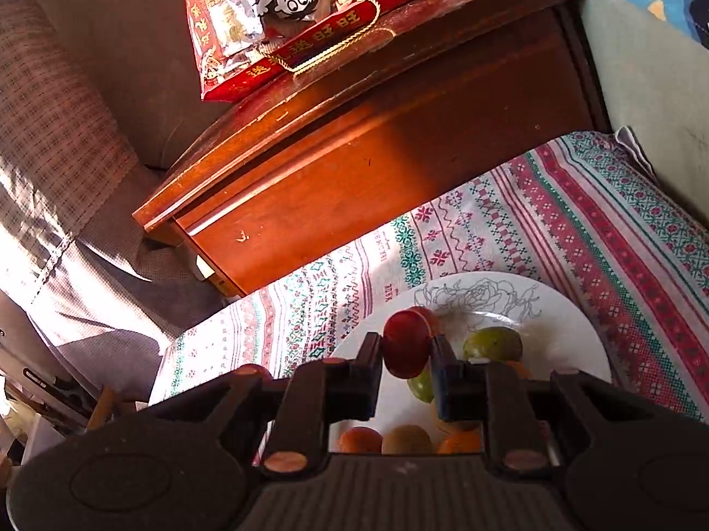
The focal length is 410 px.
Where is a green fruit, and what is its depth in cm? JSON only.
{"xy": [493, 342], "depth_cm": 22.5}
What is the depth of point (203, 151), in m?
0.368
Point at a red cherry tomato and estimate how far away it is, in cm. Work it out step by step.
Location: (405, 329)
Edge pixels: (401, 378), (410, 310)
Apparent size = √((410 - 401)² + (378 - 310)²) = 69 px
Actual size ≈ 2.4 cm
Depth = focal length × actual size / apparent size = 410 × 2.4 / 69 = 14.3 cm
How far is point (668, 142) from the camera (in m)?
0.250
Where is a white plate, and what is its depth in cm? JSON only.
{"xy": [560, 339], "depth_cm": 22.4}
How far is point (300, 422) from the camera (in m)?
0.069
